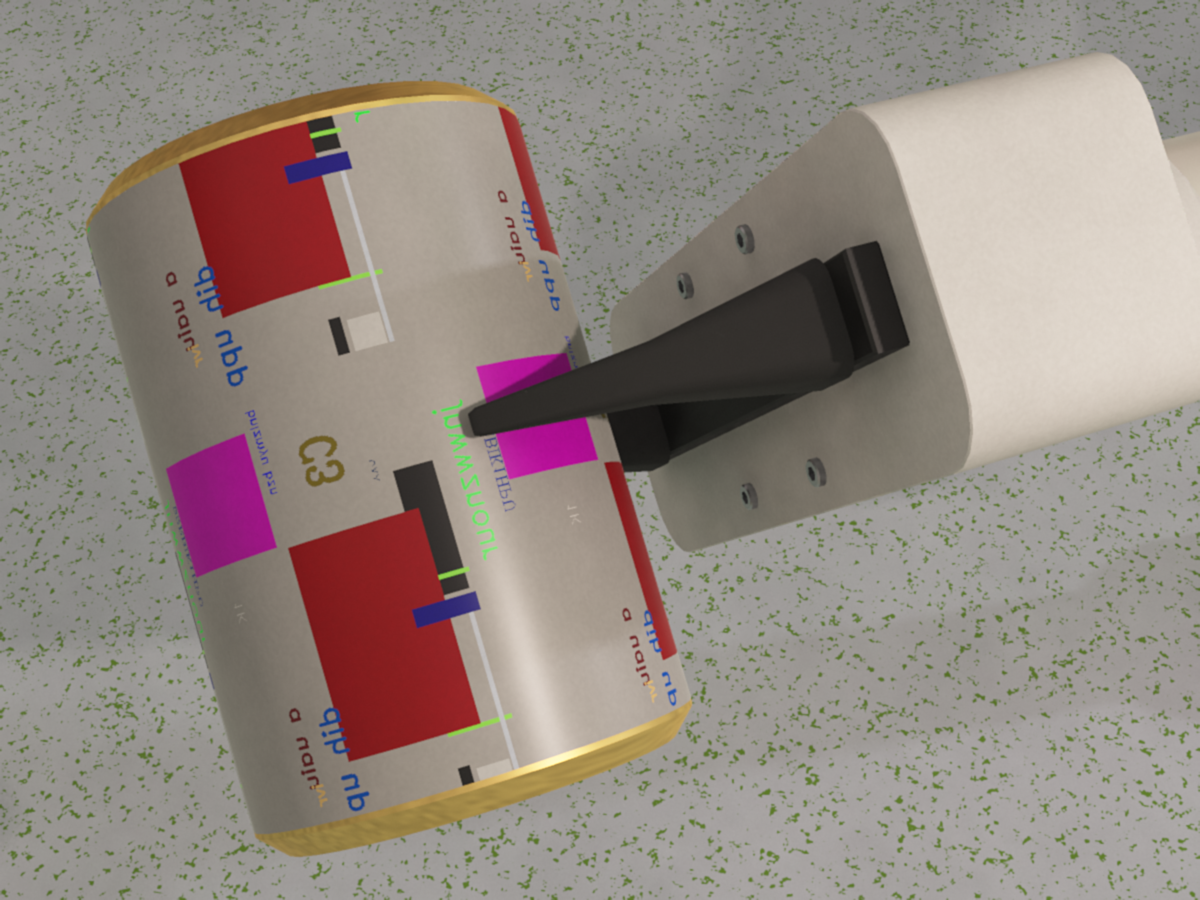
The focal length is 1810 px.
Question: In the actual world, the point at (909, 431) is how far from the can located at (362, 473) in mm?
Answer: 80 mm

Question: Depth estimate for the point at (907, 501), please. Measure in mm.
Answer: 649 mm

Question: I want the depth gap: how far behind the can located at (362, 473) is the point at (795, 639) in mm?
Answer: 346 mm

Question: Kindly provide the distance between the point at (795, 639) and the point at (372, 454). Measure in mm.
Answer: 365 mm

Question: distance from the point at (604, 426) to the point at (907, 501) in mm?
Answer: 373 mm

